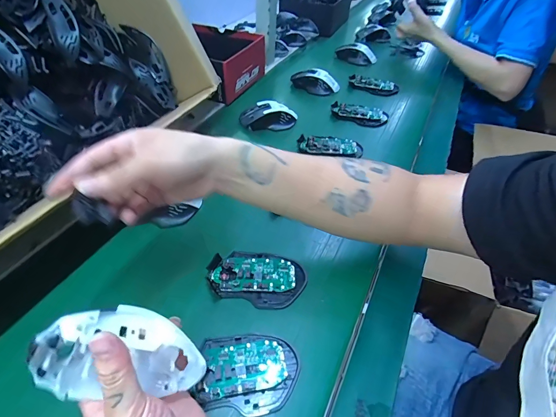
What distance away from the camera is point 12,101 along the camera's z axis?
40.2 centimetres

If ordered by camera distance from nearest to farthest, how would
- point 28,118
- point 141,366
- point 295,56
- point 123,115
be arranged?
point 141,366 → point 28,118 → point 123,115 → point 295,56

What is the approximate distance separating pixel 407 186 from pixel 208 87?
33.8 centimetres

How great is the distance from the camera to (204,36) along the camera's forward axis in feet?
2.61

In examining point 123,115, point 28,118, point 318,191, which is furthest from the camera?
point 123,115

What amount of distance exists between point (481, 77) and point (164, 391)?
35.04 inches

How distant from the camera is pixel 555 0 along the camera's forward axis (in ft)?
2.51

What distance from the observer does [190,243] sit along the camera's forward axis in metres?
0.47

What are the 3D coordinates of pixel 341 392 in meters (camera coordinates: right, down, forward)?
(0.062, 0.179, 0.309)

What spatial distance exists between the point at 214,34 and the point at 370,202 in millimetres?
669

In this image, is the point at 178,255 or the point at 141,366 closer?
the point at 141,366

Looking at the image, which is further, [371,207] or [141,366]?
[371,207]

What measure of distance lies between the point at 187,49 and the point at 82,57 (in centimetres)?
14.7

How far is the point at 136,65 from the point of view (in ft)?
1.64

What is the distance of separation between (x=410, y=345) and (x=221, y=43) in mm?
769

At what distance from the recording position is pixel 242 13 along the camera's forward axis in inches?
41.46

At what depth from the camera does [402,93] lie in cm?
79.3

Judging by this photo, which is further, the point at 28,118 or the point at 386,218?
the point at 28,118

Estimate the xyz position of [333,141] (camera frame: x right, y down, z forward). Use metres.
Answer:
(0.101, -0.124, 0.596)

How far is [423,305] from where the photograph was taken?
695mm

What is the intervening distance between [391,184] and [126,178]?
24.9 cm

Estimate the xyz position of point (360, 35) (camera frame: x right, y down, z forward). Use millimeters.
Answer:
(252, -534, 1007)

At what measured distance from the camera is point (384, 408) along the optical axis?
0.991 feet
